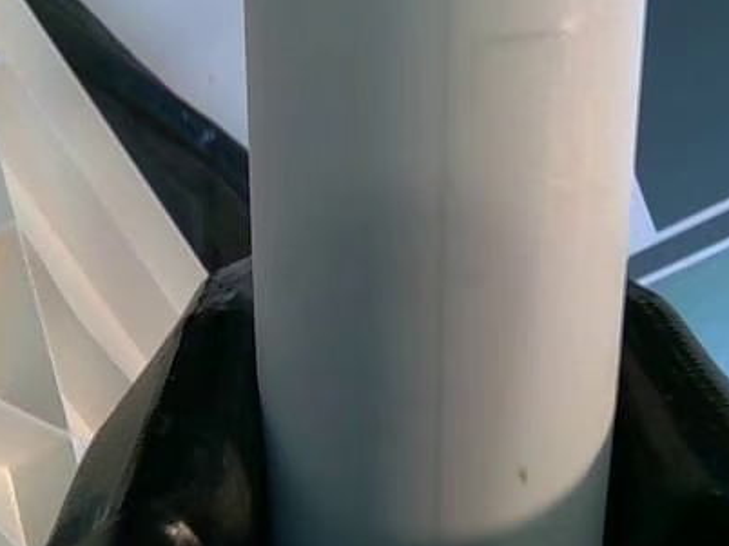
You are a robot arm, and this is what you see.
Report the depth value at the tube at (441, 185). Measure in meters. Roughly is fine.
0.06 m or so.
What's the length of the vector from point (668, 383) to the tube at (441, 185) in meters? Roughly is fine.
~0.03 m
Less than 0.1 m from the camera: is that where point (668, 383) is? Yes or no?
yes
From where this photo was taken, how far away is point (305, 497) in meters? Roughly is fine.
0.06 m, roughly.
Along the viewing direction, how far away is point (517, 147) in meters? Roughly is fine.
The depth is 0.06 m.
